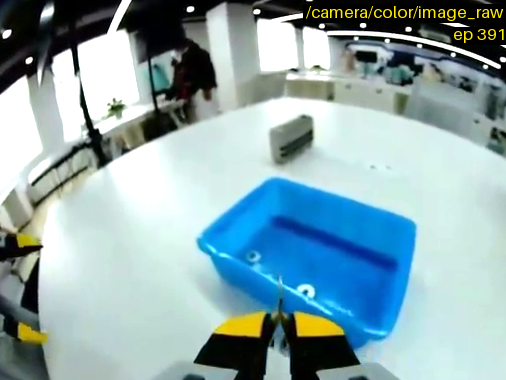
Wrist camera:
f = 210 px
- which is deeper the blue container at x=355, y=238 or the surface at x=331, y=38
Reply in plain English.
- The surface at x=331, y=38 is more distant.
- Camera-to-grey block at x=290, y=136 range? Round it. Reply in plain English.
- Its depth is about 15 inches.
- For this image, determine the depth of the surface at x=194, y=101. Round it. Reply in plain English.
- 89 inches or so.
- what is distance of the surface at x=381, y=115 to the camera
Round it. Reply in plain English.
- Around 27 inches.
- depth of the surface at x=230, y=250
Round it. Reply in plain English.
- Maybe 8 inches.
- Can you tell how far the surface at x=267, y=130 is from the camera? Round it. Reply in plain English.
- 23 inches from the camera.
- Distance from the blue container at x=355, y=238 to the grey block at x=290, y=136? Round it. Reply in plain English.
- Looks like 9 inches.
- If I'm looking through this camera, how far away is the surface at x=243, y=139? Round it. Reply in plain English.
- It's about 21 inches away.
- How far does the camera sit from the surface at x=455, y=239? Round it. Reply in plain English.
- Looks like 7 inches.
